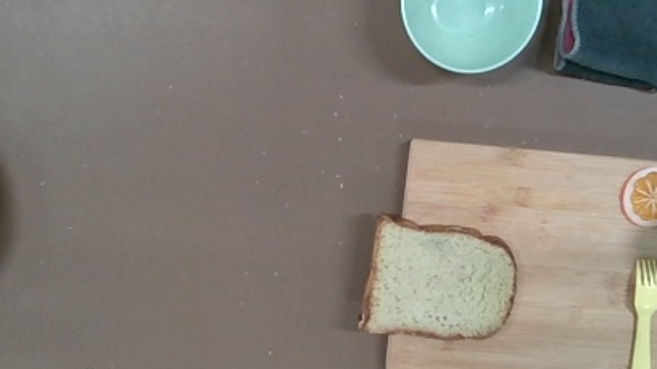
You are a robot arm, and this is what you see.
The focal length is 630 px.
Estimate where the bread slice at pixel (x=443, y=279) is relative to the camera in 3D, returning x, y, z in inches with axes x right, y up, z backward.
=> (4.1, -3.0, -23.1)
